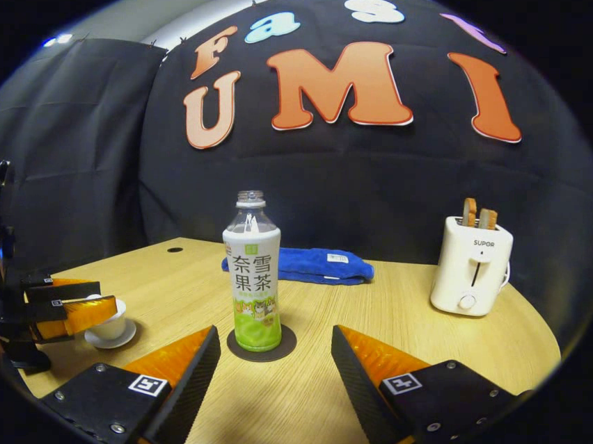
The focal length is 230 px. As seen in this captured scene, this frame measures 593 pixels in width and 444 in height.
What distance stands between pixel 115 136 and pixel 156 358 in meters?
0.975

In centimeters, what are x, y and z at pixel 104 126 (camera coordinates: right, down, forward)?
(-75.9, -47.4, 56.7)

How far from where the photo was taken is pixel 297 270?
44.9 cm

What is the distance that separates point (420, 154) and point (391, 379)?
0.445 meters

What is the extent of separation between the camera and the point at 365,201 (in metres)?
0.465

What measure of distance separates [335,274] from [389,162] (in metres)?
0.280

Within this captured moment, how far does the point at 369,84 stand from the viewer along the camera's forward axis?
37.9 centimetres

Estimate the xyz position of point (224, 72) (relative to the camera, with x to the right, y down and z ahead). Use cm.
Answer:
(-21.4, -56.4, 54.2)

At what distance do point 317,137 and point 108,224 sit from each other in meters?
0.825

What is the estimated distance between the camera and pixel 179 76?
2.010 ft

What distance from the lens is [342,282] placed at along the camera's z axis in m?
0.410

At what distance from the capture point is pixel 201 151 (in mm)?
618

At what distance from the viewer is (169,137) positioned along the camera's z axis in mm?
655

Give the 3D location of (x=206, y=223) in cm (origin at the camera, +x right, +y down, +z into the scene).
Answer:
(-28.7, 0.3, 66.8)

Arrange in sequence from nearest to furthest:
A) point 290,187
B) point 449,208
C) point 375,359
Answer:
point 375,359
point 449,208
point 290,187

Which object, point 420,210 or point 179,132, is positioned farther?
point 179,132

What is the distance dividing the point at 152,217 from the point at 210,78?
65.0 cm

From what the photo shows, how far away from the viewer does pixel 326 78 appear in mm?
418

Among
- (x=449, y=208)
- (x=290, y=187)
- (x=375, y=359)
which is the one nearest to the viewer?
(x=375, y=359)

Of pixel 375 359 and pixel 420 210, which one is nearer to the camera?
pixel 375 359

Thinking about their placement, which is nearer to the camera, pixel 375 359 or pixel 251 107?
pixel 375 359

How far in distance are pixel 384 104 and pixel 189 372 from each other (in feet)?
1.745

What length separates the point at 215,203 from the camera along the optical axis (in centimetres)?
63.8
